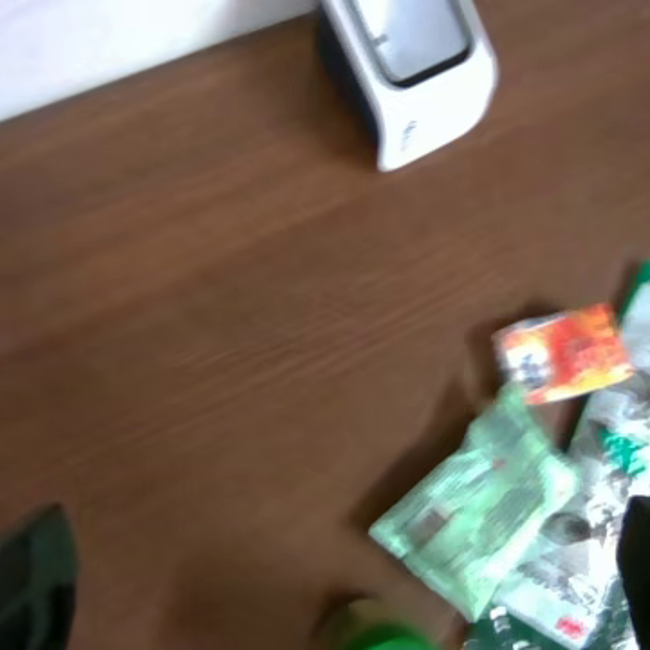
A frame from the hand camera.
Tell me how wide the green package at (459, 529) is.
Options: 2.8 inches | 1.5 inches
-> 2.8 inches
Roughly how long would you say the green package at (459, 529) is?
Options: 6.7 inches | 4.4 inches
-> 4.4 inches
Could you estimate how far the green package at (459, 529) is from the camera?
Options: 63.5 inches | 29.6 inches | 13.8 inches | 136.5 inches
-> 13.8 inches
